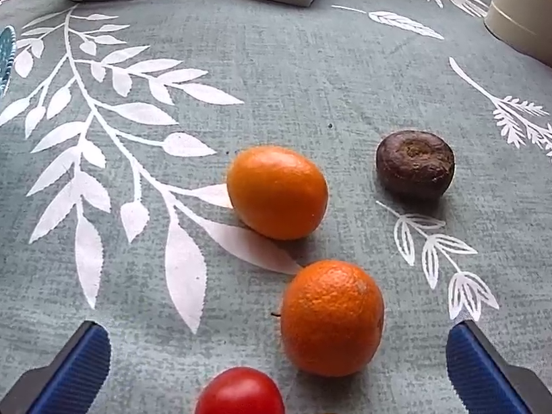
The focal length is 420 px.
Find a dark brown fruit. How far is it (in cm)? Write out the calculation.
Pixel: (415, 162)
Edge pixels: (375, 157), (454, 175)
Apparent span = √((454 − 375)² + (175 − 157)²) = 81 px
Real span ≈ 4.1 cm
Distance = focal length × real span ÷ apparent span = 420 × 4.1 ÷ 81 = 21.3 cm
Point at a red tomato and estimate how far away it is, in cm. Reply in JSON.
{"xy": [240, 413], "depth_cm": 10.7}
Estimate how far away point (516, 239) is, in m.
0.19
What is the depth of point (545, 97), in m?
0.30
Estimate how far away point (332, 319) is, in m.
0.12
